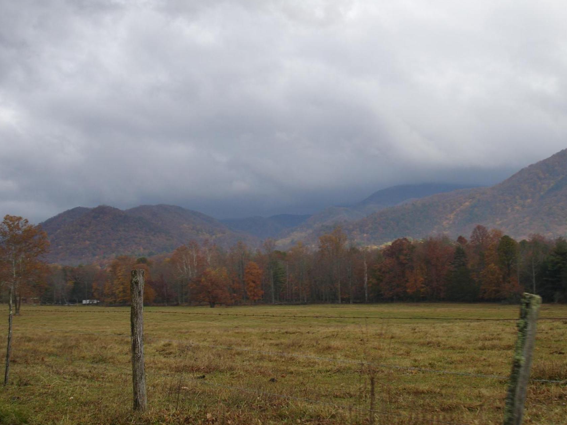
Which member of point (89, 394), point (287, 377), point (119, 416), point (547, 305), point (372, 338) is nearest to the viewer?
point (119, 416)

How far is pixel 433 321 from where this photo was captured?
123 feet

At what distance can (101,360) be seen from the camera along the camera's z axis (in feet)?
51.2

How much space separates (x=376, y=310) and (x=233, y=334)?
42372 mm

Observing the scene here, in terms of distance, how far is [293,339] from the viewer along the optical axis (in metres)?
23.1

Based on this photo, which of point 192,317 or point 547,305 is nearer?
point 192,317

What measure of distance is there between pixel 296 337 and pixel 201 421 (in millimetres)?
18055

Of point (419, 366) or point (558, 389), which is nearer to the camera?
point (558, 389)

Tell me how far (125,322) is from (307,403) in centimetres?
3896

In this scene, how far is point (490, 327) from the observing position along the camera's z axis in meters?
27.3

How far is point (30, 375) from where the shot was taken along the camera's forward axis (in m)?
12.0

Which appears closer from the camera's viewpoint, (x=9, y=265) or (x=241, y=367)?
(x=241, y=367)

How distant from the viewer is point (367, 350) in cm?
1817

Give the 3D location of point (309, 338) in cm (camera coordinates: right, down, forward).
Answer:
(145, 701, 2329)

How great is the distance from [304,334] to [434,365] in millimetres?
12098

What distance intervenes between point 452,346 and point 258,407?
14147mm

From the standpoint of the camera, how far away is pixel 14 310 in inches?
2440

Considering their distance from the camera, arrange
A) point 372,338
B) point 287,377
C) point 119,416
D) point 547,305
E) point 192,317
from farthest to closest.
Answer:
point 547,305 → point 192,317 → point 372,338 → point 287,377 → point 119,416

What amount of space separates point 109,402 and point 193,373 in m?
5.04

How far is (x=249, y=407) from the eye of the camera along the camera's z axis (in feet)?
26.6

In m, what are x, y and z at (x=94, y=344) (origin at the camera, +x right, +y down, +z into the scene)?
(-8.86, 6.19, 19.69)

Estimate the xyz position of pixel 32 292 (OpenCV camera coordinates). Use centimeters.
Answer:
(-3434, 1099, 5775)

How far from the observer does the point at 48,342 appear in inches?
796
